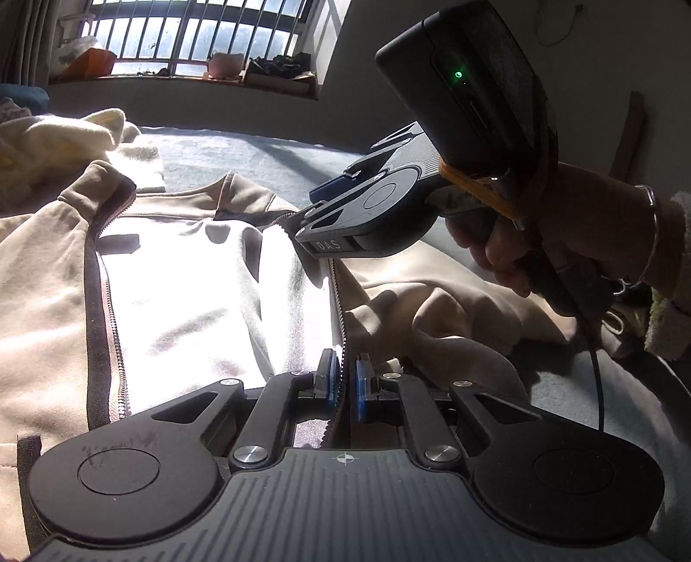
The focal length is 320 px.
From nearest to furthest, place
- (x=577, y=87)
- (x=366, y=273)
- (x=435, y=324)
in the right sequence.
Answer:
1. (x=435, y=324)
2. (x=366, y=273)
3. (x=577, y=87)

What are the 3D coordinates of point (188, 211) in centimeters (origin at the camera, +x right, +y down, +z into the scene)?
(-17.5, -8.2, 31.8)

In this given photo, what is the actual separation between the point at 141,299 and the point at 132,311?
0.01m

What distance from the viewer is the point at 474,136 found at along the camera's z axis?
0.09m

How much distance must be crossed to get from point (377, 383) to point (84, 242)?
0.823ft

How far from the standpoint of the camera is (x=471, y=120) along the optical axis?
89 mm

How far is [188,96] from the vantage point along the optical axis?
115.7 centimetres

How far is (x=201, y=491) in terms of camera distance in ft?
0.16

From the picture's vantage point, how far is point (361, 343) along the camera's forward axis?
0.20 m

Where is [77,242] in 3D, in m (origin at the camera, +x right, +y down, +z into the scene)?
(-0.218, -0.035, 0.190)

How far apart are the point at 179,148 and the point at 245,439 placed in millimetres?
653

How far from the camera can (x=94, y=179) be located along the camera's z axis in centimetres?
23.0

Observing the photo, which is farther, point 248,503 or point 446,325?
point 446,325

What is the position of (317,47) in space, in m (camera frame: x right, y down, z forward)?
(-0.182, -1.393, 1.510)

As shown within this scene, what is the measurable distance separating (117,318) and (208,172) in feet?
1.16

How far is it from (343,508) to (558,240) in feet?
0.49

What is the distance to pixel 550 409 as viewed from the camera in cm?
22.3

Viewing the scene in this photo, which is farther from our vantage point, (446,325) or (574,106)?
(574,106)

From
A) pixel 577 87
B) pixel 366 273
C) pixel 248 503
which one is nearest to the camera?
pixel 248 503

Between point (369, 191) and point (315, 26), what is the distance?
2.14m

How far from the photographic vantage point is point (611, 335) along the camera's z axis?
1.096ft

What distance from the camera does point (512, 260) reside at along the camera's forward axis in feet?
0.49

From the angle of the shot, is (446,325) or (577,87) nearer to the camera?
(446,325)
